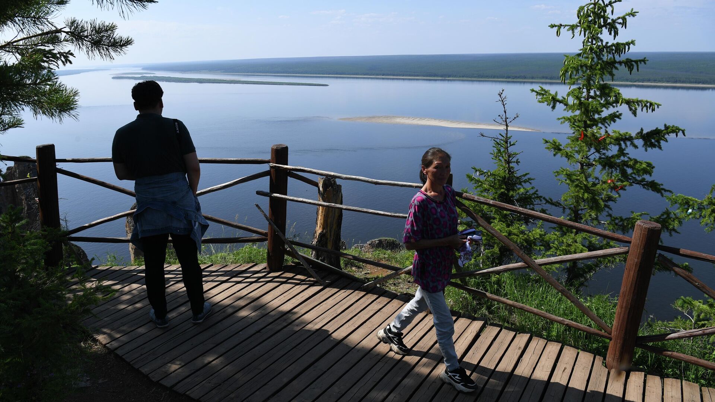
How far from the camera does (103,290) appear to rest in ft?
8.85

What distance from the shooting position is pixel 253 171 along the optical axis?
73.2 ft

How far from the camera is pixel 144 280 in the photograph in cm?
543

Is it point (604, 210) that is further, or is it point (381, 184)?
point (604, 210)

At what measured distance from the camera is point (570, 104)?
7.73m

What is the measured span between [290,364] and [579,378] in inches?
84.4

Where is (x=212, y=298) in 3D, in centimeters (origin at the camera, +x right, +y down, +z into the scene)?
(-145, 98, 491)

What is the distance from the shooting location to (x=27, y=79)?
195 inches

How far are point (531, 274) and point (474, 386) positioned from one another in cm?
362

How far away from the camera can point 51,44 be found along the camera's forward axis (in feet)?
19.1

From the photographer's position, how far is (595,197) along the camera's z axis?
23.9 feet

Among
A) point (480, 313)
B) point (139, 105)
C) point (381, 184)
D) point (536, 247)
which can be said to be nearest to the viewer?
point (139, 105)

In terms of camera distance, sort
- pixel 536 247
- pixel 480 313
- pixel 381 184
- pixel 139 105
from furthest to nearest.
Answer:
pixel 536 247
pixel 480 313
pixel 381 184
pixel 139 105

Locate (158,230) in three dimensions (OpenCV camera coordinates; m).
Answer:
(-1.56, 0.24, 3.85)

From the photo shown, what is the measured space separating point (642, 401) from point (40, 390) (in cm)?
369

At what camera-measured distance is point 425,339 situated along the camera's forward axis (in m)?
4.11

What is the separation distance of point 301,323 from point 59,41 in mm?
4493

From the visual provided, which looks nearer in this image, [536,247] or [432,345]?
[432,345]

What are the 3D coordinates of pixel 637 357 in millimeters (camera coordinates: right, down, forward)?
(2575, 1444, 4500)

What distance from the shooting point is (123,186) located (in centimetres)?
1670

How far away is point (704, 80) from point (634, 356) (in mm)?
71407

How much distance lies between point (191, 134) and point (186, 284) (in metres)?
22.7

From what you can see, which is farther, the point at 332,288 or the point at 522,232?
the point at 522,232
